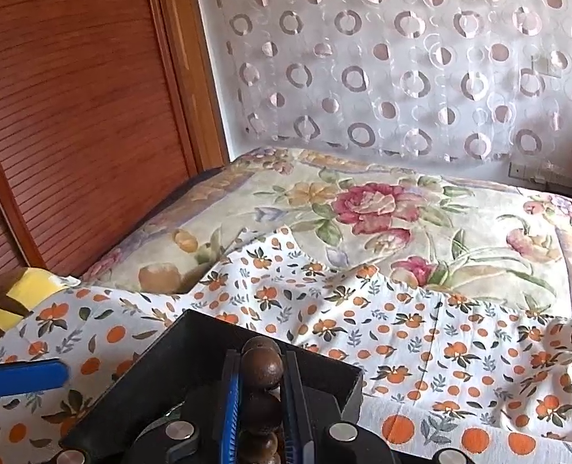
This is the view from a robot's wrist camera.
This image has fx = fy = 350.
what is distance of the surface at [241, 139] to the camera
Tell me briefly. Estimated at 90 inches.
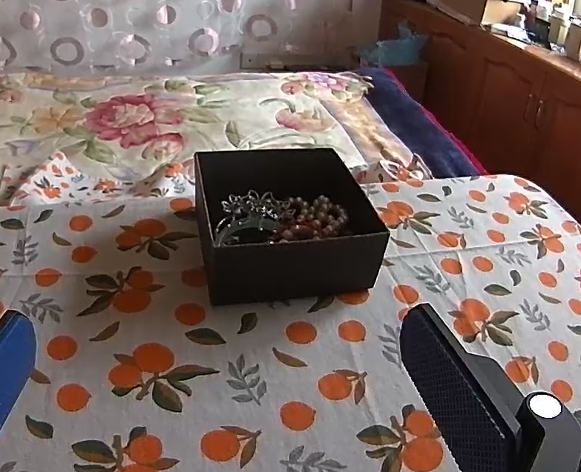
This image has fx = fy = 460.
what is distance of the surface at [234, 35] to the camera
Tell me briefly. Estimated at 80 inches.
